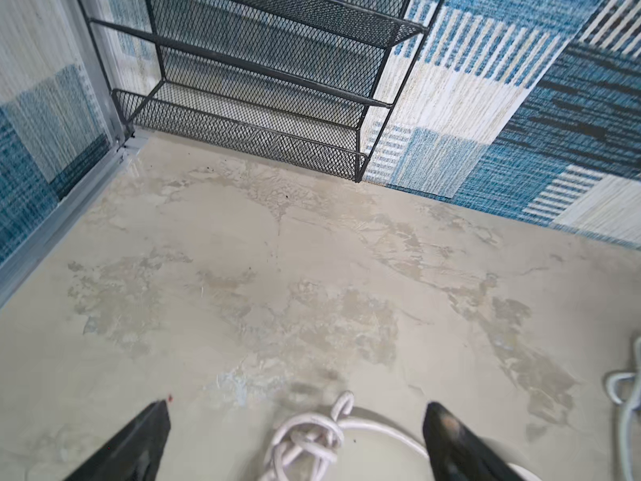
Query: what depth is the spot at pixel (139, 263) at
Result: 30.8 cm
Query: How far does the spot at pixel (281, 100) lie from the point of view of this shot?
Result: 42.1 cm
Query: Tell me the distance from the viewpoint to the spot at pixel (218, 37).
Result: 36.5 cm
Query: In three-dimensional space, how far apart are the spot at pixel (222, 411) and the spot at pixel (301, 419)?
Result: 7.7 cm
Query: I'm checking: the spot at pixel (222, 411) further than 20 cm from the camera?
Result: Yes
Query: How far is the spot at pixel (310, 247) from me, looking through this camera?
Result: 38.7 cm
